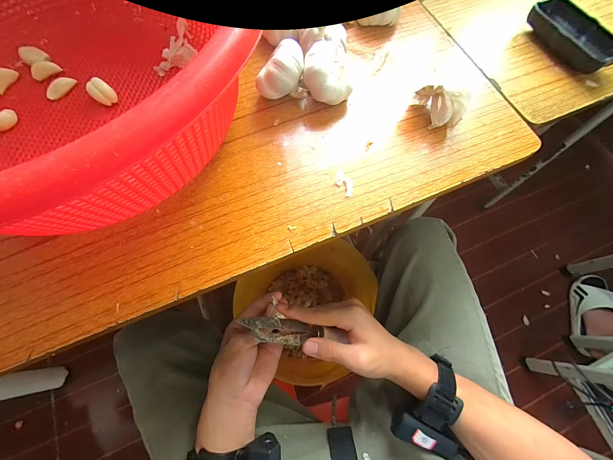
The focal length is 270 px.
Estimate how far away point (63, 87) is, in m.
0.266
